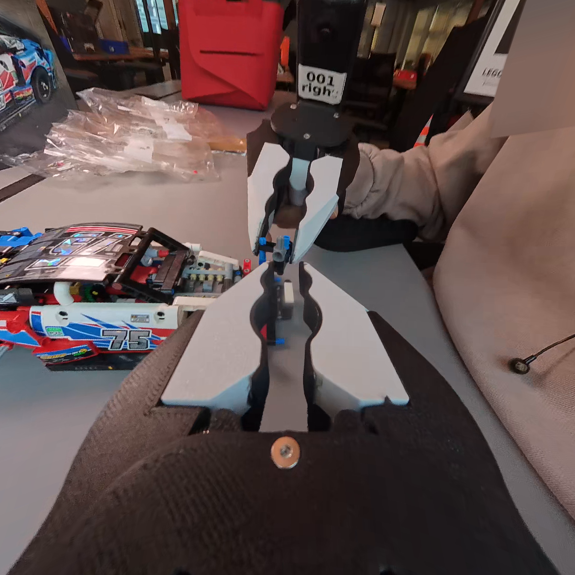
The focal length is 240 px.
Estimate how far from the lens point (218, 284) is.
Estimated at 221 mm.
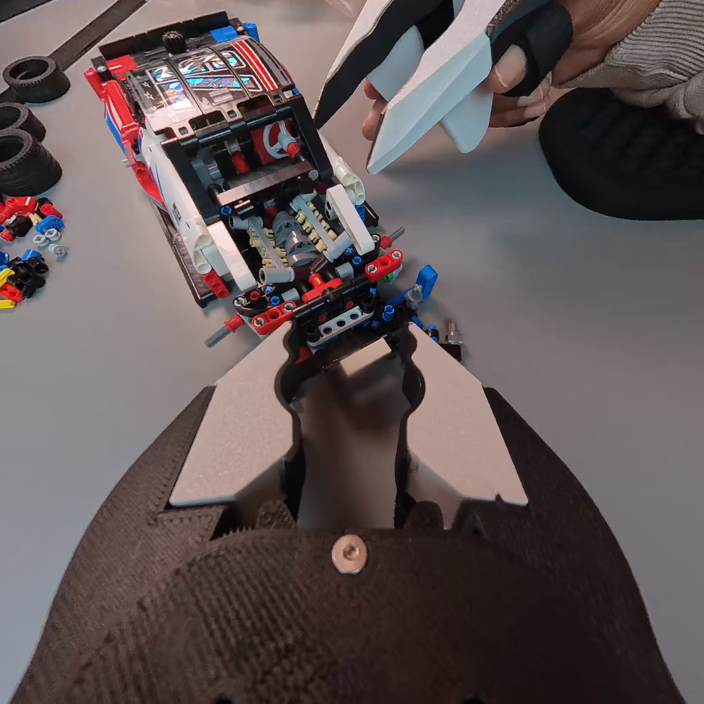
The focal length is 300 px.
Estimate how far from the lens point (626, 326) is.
Estimated at 172 mm.
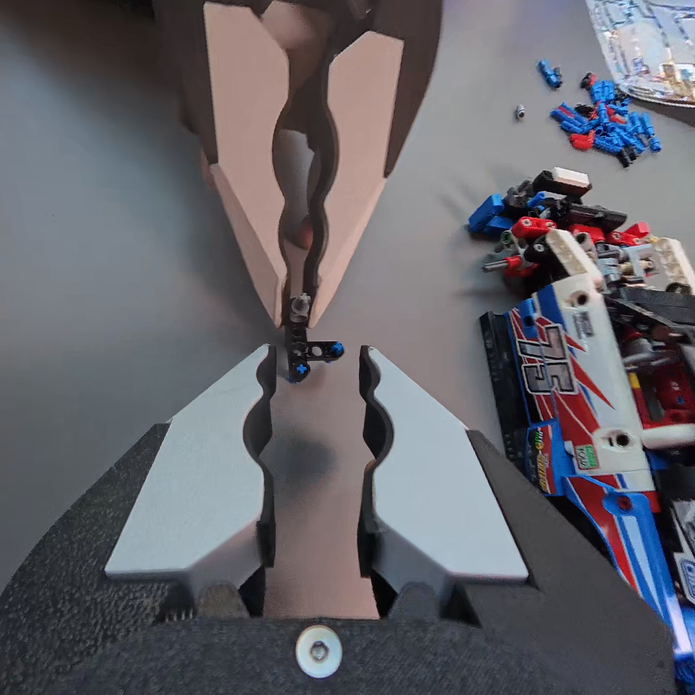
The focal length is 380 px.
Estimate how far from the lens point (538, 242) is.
Estimated at 218 mm.
